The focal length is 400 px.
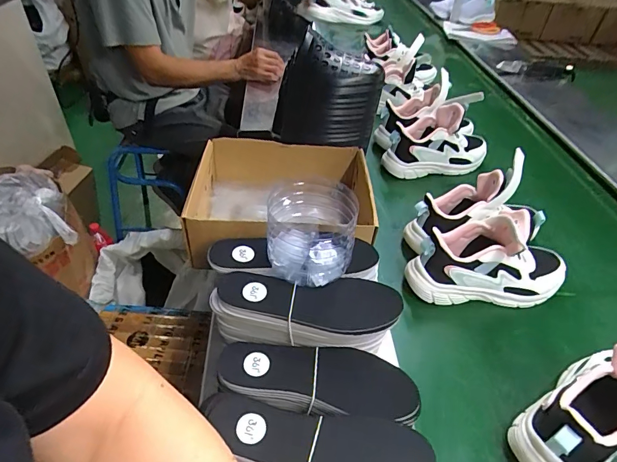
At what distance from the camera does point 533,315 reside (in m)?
0.606

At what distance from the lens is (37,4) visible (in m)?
2.145

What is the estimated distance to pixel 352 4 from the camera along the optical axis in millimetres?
1150

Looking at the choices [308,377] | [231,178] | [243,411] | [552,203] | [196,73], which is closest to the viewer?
[243,411]

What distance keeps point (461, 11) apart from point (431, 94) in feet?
3.203

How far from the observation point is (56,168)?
1580 mm

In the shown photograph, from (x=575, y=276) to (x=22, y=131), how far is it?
186.9cm

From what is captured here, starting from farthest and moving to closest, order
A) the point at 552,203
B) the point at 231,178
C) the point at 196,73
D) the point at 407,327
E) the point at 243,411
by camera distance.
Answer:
the point at 196,73 > the point at 552,203 > the point at 231,178 > the point at 407,327 > the point at 243,411

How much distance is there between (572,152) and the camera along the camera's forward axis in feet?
3.126

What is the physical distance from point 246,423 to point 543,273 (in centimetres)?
48.9

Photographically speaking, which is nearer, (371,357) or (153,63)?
(371,357)

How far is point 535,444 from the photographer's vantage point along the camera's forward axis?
1.387ft

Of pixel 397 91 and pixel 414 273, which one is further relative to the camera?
pixel 397 91

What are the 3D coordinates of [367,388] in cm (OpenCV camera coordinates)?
(6.2, 16.7, 41.9)

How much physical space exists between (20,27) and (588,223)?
6.267ft

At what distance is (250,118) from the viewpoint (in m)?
0.964

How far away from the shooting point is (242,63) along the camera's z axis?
109.0 centimetres

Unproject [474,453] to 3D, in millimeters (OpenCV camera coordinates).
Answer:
(191, 256, 457)

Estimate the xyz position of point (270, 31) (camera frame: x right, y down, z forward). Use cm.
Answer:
(-14.9, -78.3, 156.2)

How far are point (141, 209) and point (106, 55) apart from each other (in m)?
0.772

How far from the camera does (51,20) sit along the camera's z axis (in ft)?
7.078

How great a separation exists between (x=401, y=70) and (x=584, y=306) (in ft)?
2.267

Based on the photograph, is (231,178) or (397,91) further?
(397,91)
